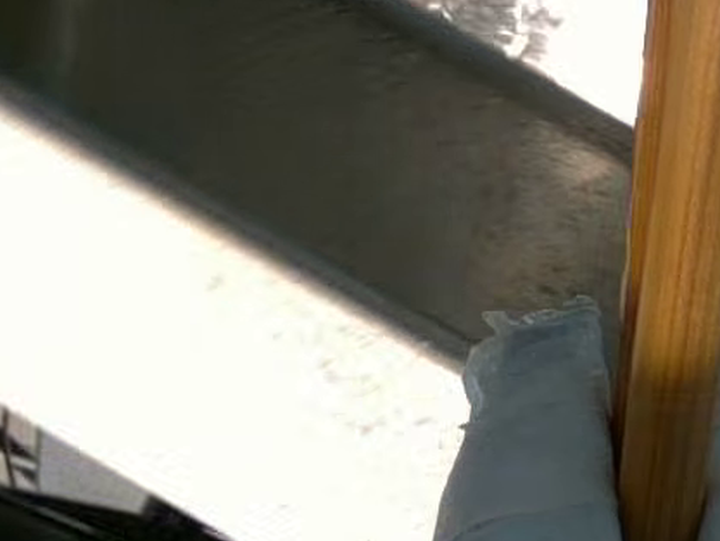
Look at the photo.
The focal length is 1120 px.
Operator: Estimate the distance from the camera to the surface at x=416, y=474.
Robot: 32.2 centimeters
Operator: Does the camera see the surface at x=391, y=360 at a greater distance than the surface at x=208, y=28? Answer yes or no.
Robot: no
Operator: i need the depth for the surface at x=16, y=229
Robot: 34.5 centimeters
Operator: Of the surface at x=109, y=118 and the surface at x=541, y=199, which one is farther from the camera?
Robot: the surface at x=541, y=199
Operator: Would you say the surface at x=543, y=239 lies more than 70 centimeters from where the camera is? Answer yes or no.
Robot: no
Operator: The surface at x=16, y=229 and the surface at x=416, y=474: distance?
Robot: 13.6 centimeters
